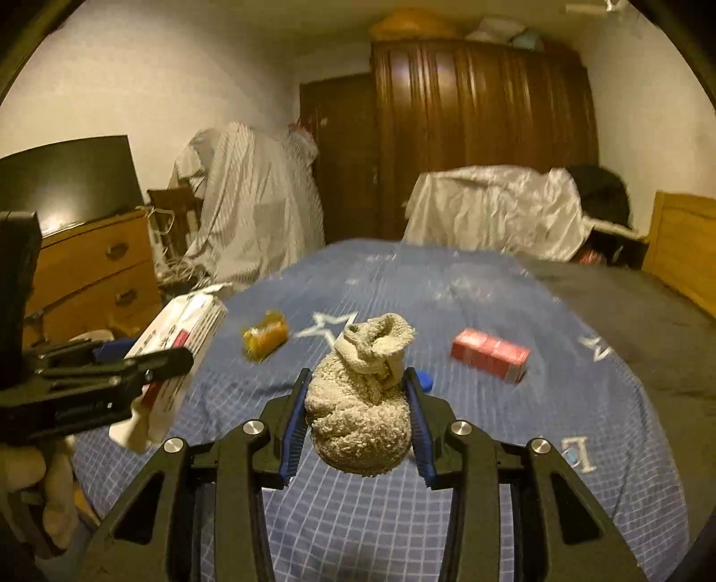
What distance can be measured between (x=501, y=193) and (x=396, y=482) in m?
1.541

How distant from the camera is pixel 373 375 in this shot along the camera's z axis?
102 millimetres

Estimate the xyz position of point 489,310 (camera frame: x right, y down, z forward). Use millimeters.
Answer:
(298, 8, 570)

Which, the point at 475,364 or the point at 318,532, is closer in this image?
the point at 318,532

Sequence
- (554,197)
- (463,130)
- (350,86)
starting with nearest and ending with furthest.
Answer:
1. (554,197)
2. (463,130)
3. (350,86)

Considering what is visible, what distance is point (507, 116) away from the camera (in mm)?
1456

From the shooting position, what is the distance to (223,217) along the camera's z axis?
126.7cm

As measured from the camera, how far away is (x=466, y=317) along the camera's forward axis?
1.777 feet

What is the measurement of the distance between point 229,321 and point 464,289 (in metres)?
0.576

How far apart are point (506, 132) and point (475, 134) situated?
0.253m

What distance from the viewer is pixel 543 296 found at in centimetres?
64.6

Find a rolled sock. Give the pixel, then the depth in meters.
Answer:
[363, 403], 0.094 meters

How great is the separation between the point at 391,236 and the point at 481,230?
2.668 feet

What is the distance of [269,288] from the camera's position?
0.698 m

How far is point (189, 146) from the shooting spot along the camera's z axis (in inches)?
48.49

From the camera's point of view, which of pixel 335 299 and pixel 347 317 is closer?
pixel 347 317

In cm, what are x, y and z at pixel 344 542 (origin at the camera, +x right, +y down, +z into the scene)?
(-1.0, 18.0, 15.3)

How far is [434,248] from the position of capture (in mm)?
1183
